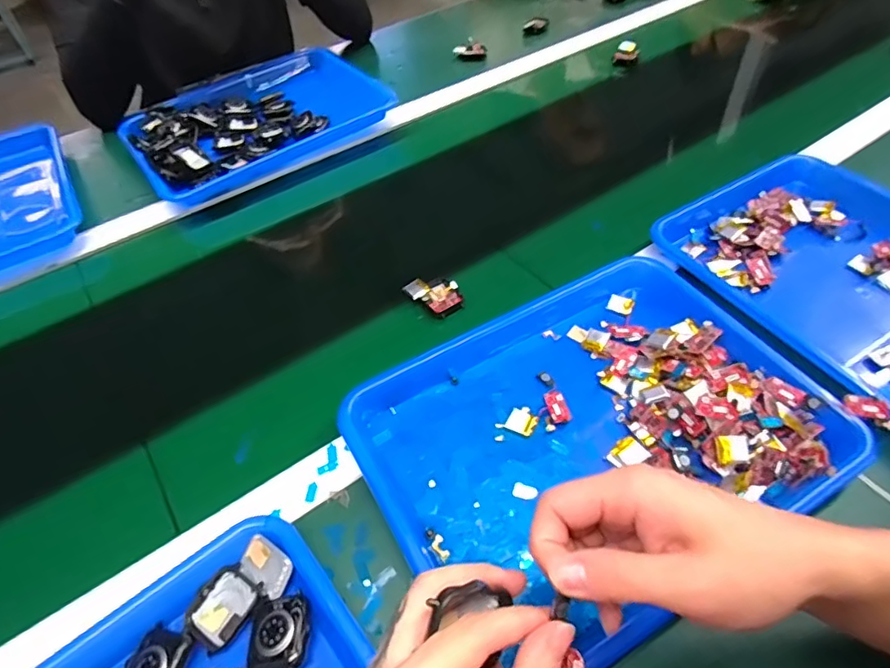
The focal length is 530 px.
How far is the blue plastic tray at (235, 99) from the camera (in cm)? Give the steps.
Edges: (145, 176), (377, 79)
True size: about 36.6 cm
Size in pixels = sqrt((377 - 145)^2 + (176 - 79)^2) = 251 px
Depth = focal length * true size / size in pixels = 530 * 36.6 / 251 = 77.3 cm
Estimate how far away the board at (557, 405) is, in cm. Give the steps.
Edges: (549, 390), (564, 424)
True size: about 3.0 cm
Size in pixels = sqrt((564 - 549)^2 + (424 - 390)^2) = 37 px
Depth = focal length * true size / size in pixels = 530 * 3.0 / 37 = 43.0 cm
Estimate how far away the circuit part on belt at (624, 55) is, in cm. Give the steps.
Edges: (626, 39), (626, 66)
True size: about 4.4 cm
Size in pixels = 66 - 39 = 27 px
Depth = focal length * true size / size in pixels = 530 * 4.4 / 27 = 86.4 cm
